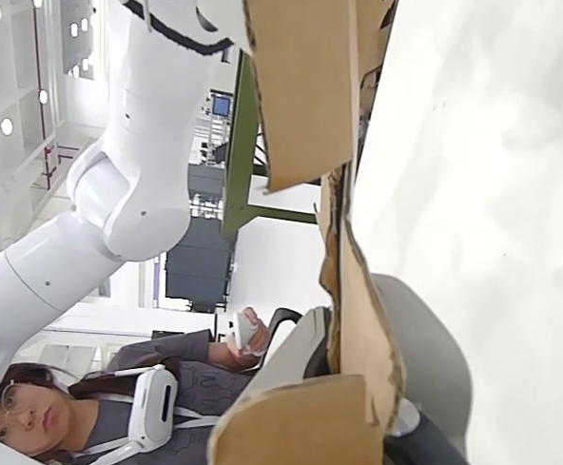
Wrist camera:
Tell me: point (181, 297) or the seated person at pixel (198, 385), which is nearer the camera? The seated person at pixel (198, 385).
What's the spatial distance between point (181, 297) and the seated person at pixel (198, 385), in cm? The distance is about 437.0 centimeters.
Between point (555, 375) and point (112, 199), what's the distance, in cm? Approximately 41.4 centimeters.
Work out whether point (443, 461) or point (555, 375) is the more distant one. It would be point (555, 375).
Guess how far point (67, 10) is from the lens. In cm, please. Roughly 681.4 centimeters.
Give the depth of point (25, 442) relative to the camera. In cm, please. Somewhere near 87.1 centimeters.
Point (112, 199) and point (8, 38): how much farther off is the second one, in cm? Close to 600.0 centimeters.
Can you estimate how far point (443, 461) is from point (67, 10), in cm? Just about 787.6 centimeters.
